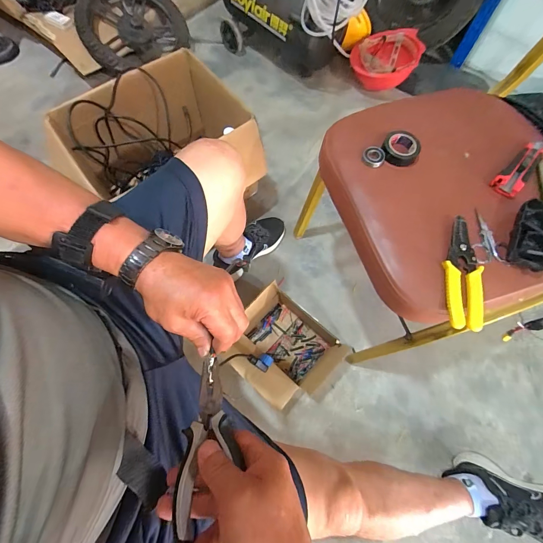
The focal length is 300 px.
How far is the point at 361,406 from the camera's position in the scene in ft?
2.493

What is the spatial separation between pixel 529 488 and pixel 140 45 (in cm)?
164.5

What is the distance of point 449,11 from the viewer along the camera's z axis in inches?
42.04

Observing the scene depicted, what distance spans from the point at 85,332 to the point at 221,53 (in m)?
1.304

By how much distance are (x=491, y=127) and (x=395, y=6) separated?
976 mm

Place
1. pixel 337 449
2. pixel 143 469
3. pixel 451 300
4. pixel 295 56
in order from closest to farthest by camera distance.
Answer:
pixel 143 469, pixel 451 300, pixel 337 449, pixel 295 56

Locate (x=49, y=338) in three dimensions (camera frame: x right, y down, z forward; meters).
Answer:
(-0.173, 0.052, 0.233)

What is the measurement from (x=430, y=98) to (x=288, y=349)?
63.2 centimetres

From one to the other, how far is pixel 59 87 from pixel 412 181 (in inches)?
52.35

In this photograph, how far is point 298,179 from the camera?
104.0cm

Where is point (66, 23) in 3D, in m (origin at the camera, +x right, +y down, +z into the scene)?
(-0.717, -0.868, 1.046)

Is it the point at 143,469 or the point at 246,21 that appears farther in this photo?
the point at 246,21

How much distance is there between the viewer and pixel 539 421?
77.0cm

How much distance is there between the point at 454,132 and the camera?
0.515 m

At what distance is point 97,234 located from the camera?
0.285 meters

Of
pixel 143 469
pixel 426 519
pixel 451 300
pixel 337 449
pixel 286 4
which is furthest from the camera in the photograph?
pixel 286 4

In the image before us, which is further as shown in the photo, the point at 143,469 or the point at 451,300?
the point at 451,300

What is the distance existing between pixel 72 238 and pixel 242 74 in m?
1.140

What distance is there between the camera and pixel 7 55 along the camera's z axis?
3.779 feet

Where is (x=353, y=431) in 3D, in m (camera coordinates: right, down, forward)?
(0.205, 0.398, 0.746)

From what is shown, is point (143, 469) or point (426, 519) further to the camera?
point (426, 519)

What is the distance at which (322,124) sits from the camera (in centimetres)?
110.1

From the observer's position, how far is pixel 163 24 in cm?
115.9
